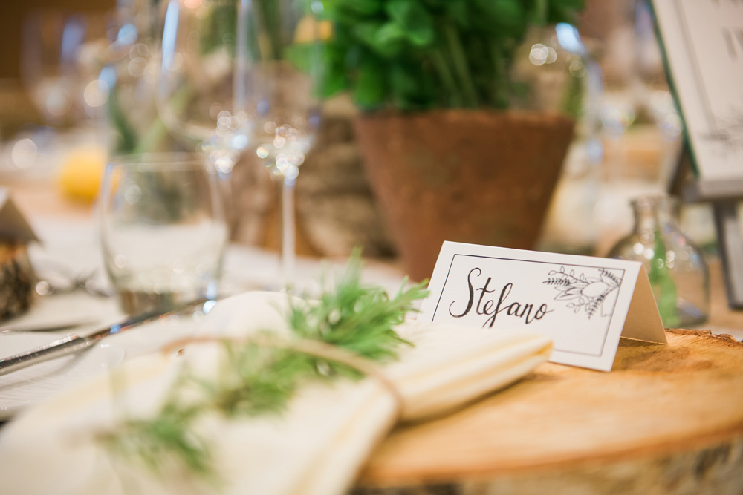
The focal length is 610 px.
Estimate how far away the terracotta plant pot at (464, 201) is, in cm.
65.7
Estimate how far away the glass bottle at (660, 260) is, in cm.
54.5
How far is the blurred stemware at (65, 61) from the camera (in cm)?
164.1
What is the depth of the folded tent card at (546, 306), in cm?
35.1
